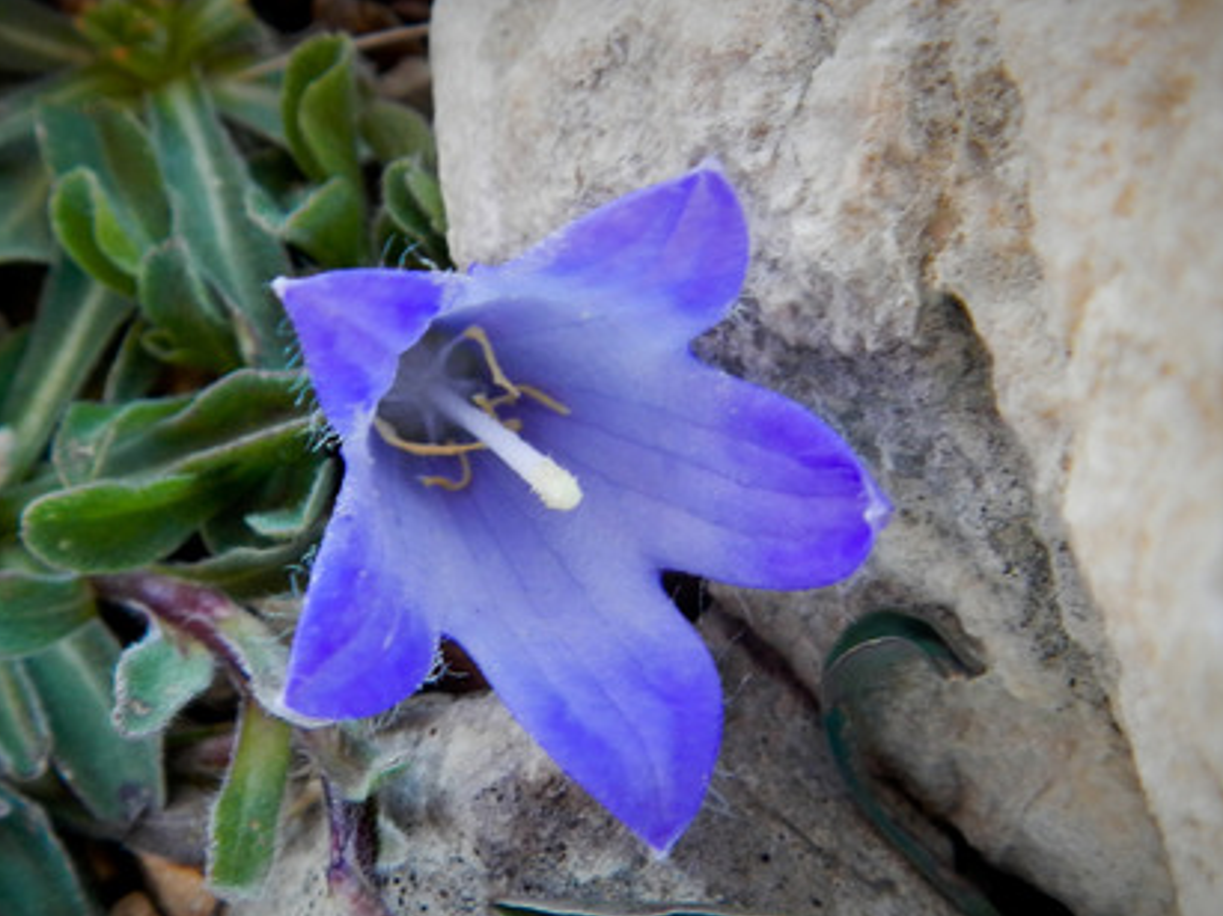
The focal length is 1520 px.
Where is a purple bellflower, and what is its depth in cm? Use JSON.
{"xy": [563, 492], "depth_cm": 8.0}
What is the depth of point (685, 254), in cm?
7.5
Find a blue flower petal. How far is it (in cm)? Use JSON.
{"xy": [569, 640], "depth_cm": 8.4}
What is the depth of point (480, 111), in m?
0.100
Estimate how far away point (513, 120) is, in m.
0.098
